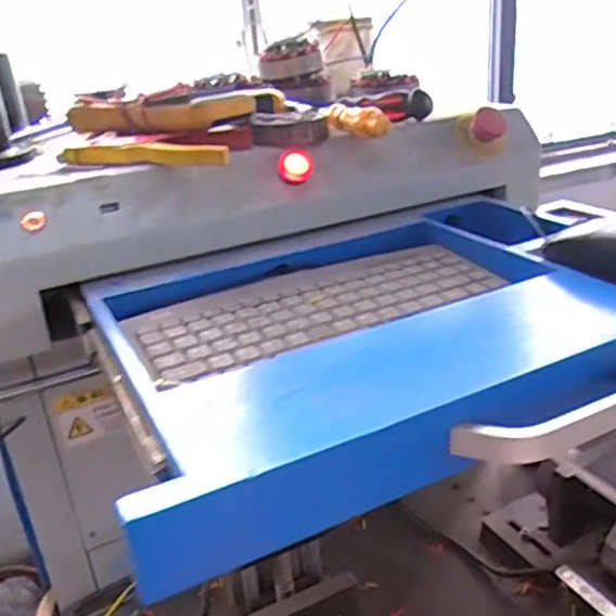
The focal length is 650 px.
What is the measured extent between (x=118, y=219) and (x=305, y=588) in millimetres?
353

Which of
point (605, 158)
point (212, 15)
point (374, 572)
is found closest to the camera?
point (374, 572)

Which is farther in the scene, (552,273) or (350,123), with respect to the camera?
(350,123)

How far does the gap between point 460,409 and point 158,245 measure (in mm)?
315

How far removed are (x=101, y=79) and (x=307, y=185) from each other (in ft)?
2.485

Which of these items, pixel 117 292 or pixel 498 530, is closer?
pixel 117 292

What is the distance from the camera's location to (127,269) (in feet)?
1.778

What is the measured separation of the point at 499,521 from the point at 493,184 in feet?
1.235

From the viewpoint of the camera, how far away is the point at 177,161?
0.567 meters

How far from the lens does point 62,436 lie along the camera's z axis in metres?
0.625

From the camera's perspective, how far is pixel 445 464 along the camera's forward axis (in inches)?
13.69

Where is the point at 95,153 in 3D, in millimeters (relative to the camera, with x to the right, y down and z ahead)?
(-189, -138, 580)

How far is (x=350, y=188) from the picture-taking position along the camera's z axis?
0.631m

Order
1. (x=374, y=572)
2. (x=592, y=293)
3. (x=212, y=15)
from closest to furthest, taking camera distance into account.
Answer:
(x=592, y=293), (x=374, y=572), (x=212, y=15)

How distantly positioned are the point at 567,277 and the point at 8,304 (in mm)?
431

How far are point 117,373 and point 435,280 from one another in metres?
0.265

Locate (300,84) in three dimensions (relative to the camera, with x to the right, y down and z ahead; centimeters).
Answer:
(-0.9, -28.1, 81.9)

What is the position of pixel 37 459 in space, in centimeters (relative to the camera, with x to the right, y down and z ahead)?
(-25.8, 14.4, 62.2)

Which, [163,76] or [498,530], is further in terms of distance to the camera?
[163,76]

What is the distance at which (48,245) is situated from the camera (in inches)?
20.27

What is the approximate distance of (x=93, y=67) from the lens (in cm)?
118.0

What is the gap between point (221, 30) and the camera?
111.8 centimetres

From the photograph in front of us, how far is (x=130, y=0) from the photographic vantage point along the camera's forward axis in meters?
1.104
